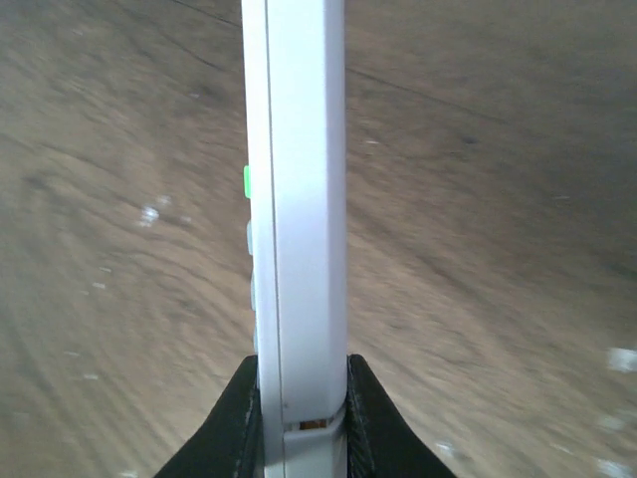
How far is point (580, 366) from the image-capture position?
0.527ft

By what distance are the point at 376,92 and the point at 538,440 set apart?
187mm

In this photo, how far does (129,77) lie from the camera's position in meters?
0.303

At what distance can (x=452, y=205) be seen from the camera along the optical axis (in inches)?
7.58

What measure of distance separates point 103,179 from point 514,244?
0.282m

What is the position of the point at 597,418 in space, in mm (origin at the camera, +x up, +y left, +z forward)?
(-73, -114, 156)

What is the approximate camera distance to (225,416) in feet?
0.210

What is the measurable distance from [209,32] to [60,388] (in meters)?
0.276

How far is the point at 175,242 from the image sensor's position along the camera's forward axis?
255mm

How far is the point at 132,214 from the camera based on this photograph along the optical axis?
274mm

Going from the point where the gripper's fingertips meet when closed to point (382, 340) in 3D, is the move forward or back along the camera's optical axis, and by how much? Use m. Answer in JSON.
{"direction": "forward", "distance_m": 0.098}

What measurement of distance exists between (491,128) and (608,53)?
2.34 inches

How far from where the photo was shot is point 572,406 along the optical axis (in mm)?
159

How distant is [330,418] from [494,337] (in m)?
0.135

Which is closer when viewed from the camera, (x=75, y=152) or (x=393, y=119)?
(x=393, y=119)

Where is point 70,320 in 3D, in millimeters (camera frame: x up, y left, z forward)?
(-59, 179, 280)

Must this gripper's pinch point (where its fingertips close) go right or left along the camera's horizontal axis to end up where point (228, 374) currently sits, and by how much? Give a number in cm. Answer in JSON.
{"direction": "left", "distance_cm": 5.2}

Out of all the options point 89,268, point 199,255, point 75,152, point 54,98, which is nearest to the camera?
point 199,255

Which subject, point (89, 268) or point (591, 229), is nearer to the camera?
point (591, 229)

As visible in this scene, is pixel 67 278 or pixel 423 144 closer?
pixel 423 144

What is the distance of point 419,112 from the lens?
0.682 ft

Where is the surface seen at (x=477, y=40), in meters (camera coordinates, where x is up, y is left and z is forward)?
(0.105, -0.085, 0.203)

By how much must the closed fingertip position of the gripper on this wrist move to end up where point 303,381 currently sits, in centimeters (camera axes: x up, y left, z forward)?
(1.1, 0.4, -3.2)

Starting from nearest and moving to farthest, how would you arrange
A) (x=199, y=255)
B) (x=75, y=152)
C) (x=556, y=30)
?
(x=556, y=30), (x=199, y=255), (x=75, y=152)

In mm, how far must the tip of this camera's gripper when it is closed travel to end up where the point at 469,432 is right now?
114

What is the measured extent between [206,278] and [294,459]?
18.5 centimetres

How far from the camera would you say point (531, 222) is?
178 mm
